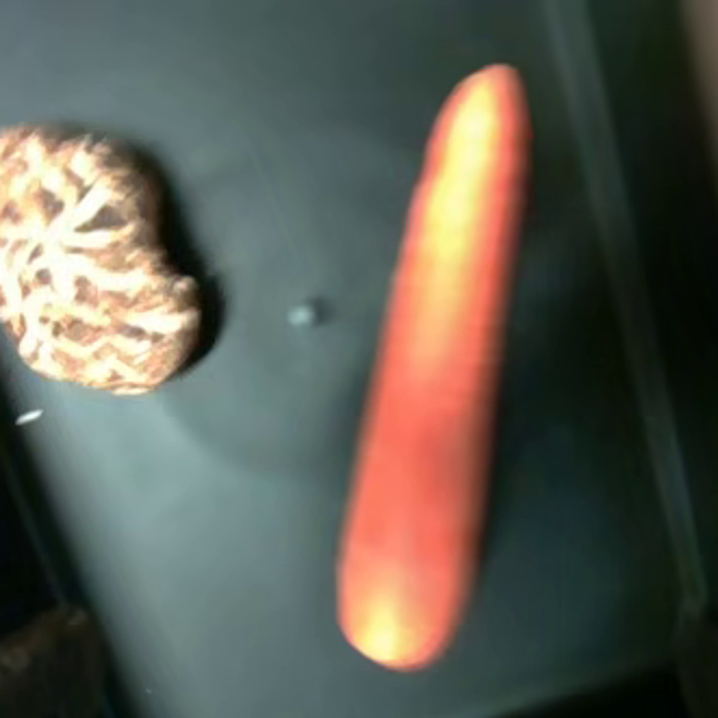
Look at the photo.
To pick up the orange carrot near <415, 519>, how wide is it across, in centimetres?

Around 2.9 centimetres, I'd say.

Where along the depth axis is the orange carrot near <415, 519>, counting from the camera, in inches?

Depth: 7.1 inches.

